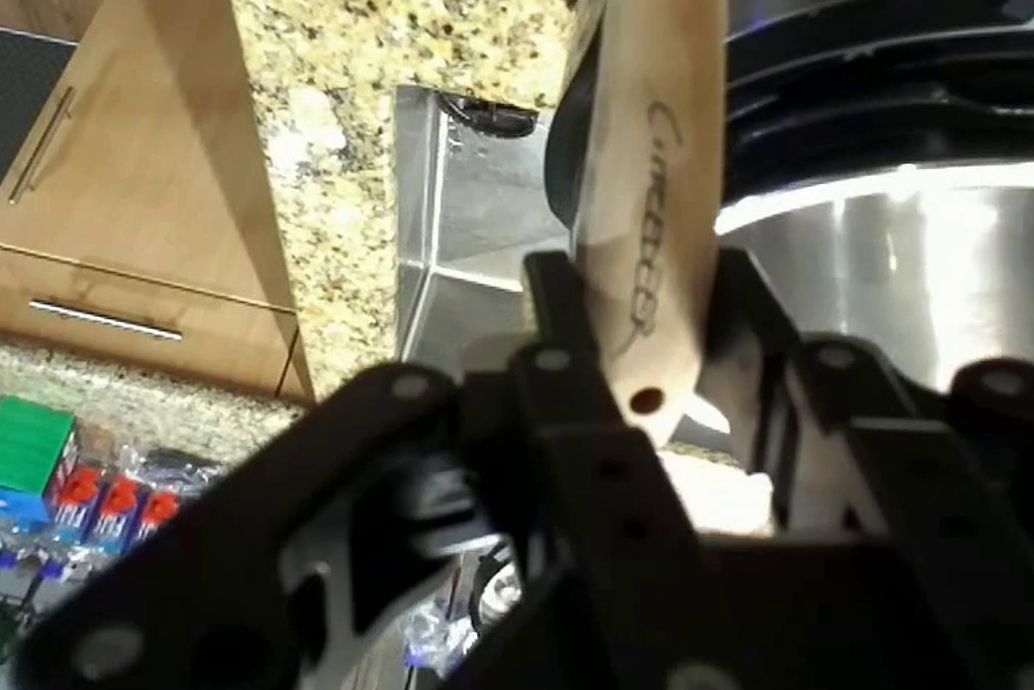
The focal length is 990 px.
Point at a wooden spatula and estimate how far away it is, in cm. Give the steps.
Position in the image: (650, 177)
Opposite edges: (598, 83), (722, 92)
Span in pixels = sqrt((722 - 598)**2 + (92 - 83)**2) = 124 px
True span ~ 2.0 cm
Depth = focal length * true span / span in pixels = 990 * 2.0 / 124 = 16.0 cm
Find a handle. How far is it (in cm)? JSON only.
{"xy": [43, 306], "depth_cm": 128.1}
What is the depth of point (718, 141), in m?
0.163
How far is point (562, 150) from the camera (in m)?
0.315
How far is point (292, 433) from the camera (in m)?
0.111
